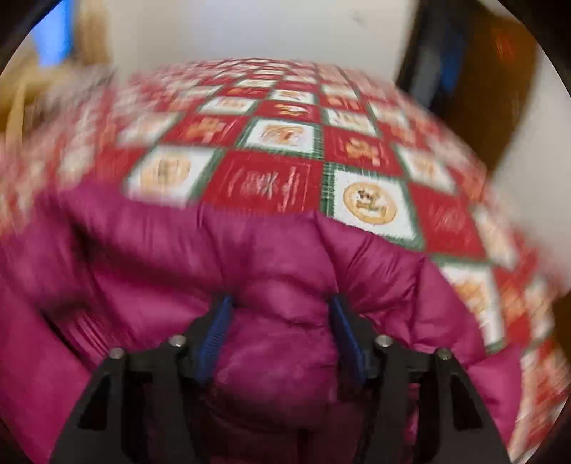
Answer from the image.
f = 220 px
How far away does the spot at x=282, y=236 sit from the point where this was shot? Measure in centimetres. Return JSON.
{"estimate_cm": 11.9}
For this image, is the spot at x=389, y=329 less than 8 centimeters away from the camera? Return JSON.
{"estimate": false}
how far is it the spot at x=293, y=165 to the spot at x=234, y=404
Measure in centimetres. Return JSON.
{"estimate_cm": 18.2}
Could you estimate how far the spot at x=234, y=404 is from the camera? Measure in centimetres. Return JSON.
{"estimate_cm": 7.4}
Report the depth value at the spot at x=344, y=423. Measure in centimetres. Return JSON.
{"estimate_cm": 6.6}
